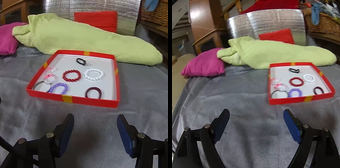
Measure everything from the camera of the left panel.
Along the viewing direction, how far away is the surface at [113, 127], in cm? Digits only.
Answer:
20.4
Which of the light green blanket seen at [86, 43] and the shallow red box seen at [76, 100] is at the greater distance from the camera?
Answer:
light green blanket
How far does the surface at [75, 141] lie from the point of view of this shot, in cm? Digits only.
Answer:
18.5
how far away is the shallow red box seen at [76, 100] from the surface at [87, 143]
(in cm) Digits only.
Answer:
10.6
Checking: how far is the surface at [87, 143] from my camera right now, in cm? Digits only.
Answer:
18.1
